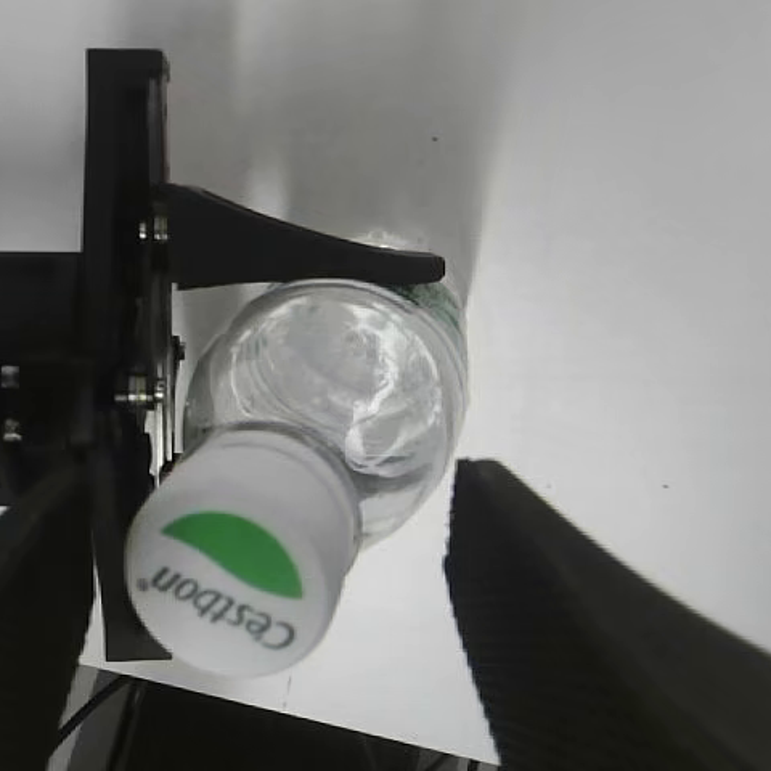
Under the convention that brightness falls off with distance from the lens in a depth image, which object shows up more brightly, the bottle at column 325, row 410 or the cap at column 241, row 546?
the cap
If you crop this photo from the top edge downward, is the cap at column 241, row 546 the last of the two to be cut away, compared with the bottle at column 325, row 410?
yes
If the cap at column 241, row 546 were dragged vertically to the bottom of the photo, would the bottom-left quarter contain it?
yes
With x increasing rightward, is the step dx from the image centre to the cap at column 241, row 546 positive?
no
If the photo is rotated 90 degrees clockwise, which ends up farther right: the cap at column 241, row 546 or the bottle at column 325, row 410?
the bottle
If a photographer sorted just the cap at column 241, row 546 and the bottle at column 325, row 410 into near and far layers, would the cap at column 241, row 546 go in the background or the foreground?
the foreground
